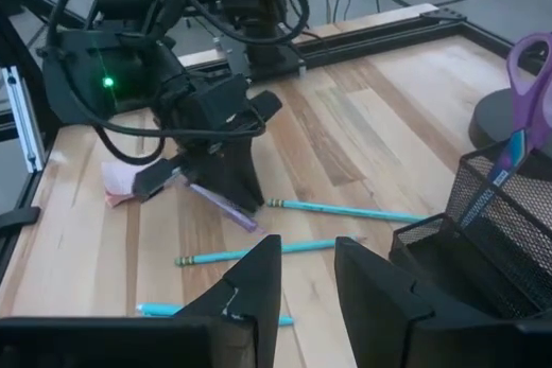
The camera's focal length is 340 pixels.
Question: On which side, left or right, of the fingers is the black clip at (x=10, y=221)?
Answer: left

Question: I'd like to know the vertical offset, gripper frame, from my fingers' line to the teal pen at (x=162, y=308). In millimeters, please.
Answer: down: 147 millimetres

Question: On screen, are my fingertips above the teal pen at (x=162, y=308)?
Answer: yes

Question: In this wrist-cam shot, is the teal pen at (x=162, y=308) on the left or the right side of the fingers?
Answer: left

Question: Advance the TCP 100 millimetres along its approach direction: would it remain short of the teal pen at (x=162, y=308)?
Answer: yes

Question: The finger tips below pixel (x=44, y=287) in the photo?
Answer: no

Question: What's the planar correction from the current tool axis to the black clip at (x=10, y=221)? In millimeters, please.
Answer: left: 324 millimetres, down: 119 millimetres

